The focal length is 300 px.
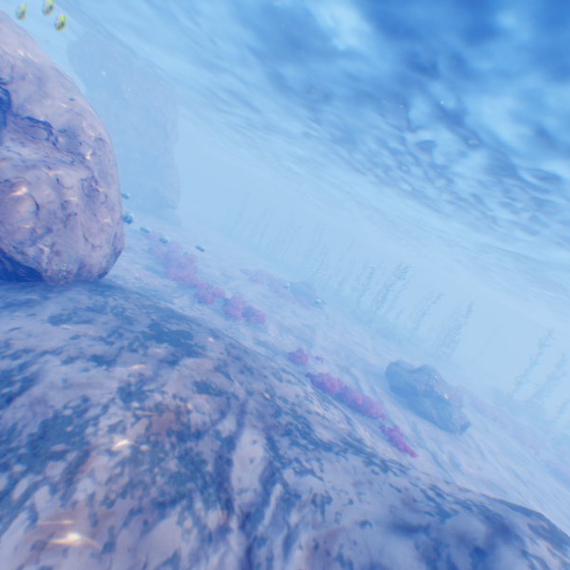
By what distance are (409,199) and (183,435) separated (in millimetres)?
27287

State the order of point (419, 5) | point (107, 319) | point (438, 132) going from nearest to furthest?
point (107, 319), point (419, 5), point (438, 132)

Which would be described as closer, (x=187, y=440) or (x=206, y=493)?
(x=206, y=493)

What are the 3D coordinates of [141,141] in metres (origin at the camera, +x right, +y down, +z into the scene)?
(-14.86, -14.89, 31.39)

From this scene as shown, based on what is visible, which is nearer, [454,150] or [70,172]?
[70,172]

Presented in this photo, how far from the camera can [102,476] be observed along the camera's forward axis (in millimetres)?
3783

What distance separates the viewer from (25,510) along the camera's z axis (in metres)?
3.36

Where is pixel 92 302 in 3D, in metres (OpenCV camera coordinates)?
(-4.51, 0.41, 7.15)

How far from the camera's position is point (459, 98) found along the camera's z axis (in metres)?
11.2

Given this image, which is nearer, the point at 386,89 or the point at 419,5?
the point at 419,5

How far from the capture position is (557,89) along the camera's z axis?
345 inches

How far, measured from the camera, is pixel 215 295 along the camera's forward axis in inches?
683

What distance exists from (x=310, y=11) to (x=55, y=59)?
68674mm

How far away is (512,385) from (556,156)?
51154mm

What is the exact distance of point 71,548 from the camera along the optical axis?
3.19 m

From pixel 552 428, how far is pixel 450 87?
31.7 metres

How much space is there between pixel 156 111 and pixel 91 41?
7.05 meters

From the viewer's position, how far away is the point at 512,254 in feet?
87.4

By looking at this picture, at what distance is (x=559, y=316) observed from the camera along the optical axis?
145 feet

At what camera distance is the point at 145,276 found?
15.3 metres

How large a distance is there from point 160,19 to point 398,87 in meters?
15.1

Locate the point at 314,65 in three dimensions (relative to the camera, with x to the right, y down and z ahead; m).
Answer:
(1.41, -10.34, 14.08)

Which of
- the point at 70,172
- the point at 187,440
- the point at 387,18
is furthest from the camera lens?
the point at 387,18
